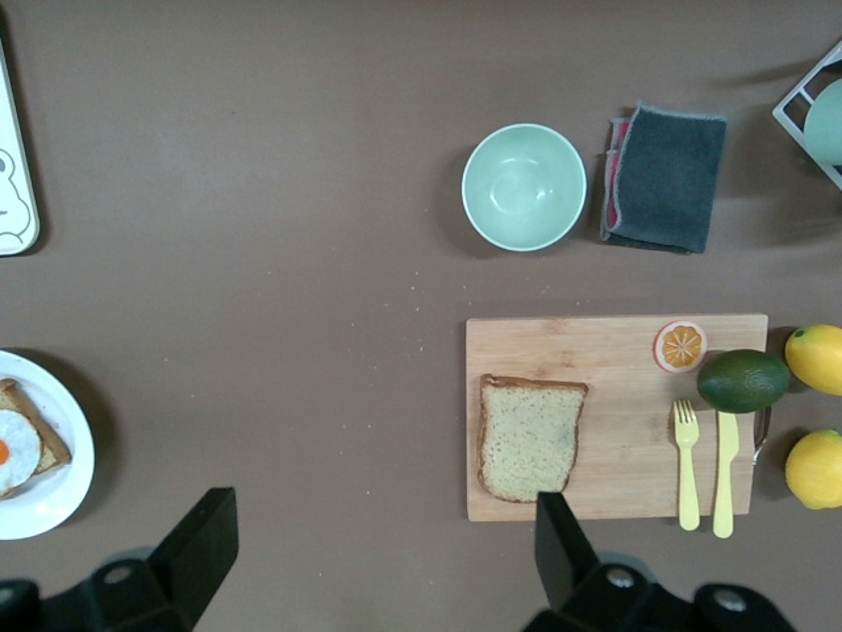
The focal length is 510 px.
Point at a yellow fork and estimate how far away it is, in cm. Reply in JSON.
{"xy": [682, 411], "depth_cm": 55.9}
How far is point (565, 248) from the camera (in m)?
0.55
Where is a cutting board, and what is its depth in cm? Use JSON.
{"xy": [624, 477], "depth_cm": 58.1}
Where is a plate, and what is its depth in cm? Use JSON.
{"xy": [45, 500], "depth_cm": 57.8}
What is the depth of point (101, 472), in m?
0.60
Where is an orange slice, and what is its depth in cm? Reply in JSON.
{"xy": [682, 341], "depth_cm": 54.7}
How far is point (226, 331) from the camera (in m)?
0.57
